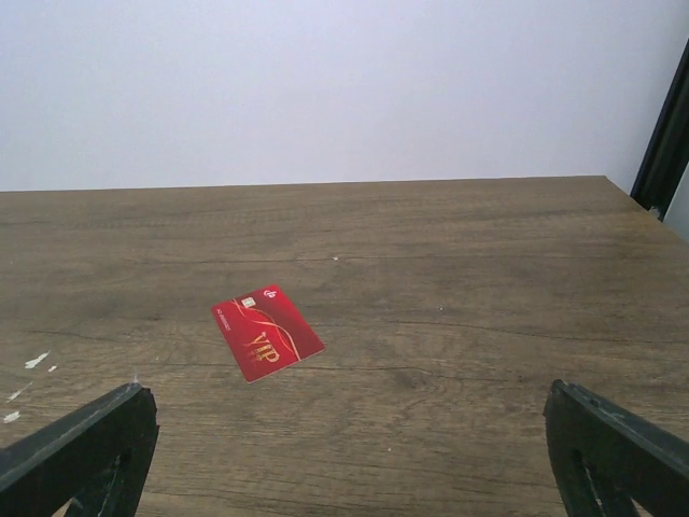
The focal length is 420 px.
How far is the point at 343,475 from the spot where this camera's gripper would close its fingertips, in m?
0.130

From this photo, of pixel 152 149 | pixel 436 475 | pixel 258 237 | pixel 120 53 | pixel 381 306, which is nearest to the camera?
pixel 436 475

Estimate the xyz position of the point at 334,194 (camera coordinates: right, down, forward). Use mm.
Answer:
(-9, -73, 479)

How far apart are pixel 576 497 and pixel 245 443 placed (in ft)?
0.579

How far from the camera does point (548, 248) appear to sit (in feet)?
1.196

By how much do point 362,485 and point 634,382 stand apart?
16.9 cm

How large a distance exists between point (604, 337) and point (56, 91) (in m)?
0.577

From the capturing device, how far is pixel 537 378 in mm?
247

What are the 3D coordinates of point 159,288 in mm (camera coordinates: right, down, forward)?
(-149, 24, 341)

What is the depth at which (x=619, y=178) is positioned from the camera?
19.26 inches

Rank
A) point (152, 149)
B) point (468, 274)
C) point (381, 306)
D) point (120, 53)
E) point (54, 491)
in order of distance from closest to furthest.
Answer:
point (54, 491), point (381, 306), point (468, 274), point (120, 53), point (152, 149)

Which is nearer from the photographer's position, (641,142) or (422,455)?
(422,455)

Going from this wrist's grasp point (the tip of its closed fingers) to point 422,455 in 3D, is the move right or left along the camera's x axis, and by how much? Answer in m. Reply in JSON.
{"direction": "right", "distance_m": 0.039}

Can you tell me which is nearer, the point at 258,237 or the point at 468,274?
the point at 468,274

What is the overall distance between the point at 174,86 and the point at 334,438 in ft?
1.336

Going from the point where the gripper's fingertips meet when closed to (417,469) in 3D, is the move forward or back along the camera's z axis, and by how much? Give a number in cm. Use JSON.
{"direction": "forward", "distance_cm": 10.9}

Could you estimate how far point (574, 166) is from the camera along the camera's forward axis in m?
0.483

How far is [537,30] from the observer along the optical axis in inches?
16.13

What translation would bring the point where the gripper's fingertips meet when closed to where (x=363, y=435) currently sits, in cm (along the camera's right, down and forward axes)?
(0.9, 5.9, 12.6)

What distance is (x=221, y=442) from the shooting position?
0.222 m

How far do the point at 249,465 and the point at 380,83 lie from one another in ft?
1.252

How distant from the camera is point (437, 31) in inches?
16.31

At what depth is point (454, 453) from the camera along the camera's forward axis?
0.210 meters

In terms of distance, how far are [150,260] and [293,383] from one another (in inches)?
8.06

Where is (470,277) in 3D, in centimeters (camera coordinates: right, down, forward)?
(10.2, 1.5, 33.3)

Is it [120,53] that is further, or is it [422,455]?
[120,53]

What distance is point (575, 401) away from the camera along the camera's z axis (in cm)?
8.3
